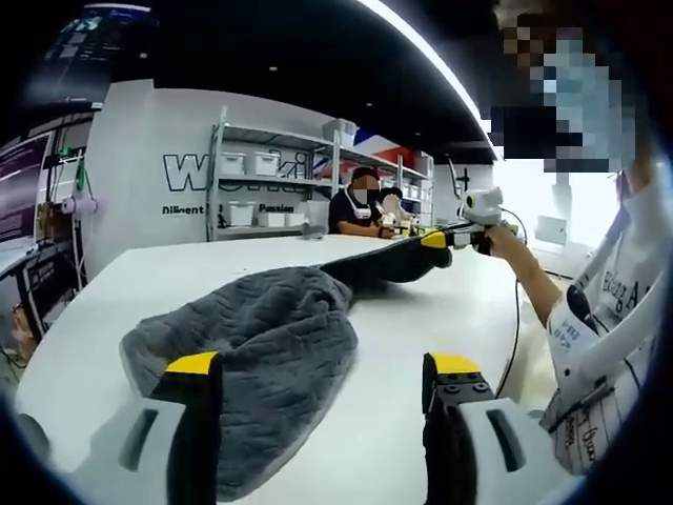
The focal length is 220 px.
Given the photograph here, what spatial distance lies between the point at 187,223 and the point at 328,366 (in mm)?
2678

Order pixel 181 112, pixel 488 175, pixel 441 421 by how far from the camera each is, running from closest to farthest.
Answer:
pixel 441 421 → pixel 181 112 → pixel 488 175

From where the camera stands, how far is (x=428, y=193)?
15.354 feet

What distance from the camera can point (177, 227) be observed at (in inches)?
84.85

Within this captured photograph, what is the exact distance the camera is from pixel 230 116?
7.497 feet

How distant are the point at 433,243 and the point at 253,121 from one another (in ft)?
9.94

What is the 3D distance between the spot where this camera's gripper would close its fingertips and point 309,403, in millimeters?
87

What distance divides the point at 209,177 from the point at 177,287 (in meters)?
2.39

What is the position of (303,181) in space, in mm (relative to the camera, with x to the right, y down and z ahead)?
(-300, -842, 2473)

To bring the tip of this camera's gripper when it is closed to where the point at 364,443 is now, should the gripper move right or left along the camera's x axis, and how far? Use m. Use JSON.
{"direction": "right", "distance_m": 0.030}

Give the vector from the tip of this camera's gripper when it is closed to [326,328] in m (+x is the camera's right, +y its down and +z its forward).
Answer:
(-0.001, 0.036, 0.123)

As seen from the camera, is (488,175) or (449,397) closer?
(449,397)

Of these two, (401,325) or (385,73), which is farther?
(385,73)

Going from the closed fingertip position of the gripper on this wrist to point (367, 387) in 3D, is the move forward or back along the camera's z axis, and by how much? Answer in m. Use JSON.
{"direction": "forward", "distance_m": 0.069}

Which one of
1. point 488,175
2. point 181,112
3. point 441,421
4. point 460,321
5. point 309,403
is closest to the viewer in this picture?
point 441,421

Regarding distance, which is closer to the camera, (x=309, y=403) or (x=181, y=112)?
(x=309, y=403)

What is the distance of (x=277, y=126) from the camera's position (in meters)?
2.74

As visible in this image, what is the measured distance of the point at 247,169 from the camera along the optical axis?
2.23 meters

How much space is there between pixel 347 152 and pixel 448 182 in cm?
369.7

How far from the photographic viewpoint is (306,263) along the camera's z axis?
693 millimetres

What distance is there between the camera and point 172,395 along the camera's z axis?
0.06 metres

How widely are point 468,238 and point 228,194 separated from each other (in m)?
2.74

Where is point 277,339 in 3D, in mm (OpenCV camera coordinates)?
(-57, 92, 224)

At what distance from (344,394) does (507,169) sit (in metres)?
6.25

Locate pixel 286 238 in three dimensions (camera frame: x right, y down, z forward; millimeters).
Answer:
(-250, -93, 1284)

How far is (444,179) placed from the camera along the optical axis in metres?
5.26

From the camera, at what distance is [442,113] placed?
9.869ft
